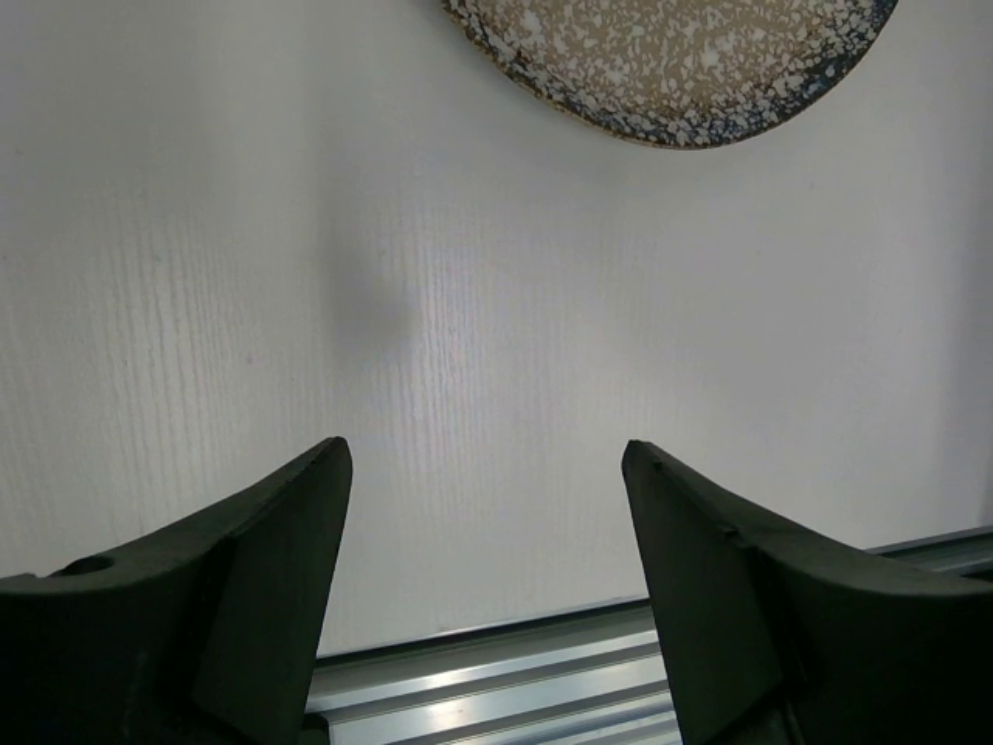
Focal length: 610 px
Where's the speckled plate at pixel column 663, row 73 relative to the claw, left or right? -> Looks like right.
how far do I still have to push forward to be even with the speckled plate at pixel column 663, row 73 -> It's 20.5 cm.
